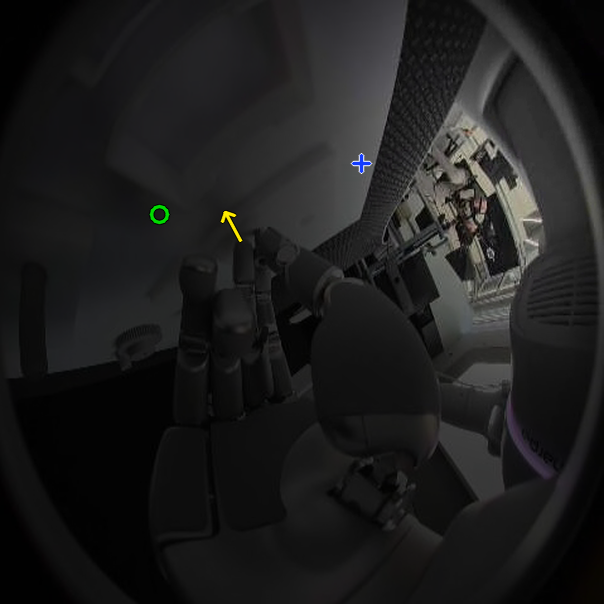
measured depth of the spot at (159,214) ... 3 inches.
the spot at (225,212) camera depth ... 4 inches.
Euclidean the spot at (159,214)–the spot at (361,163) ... 6 inches.
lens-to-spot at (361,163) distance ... 5 inches.
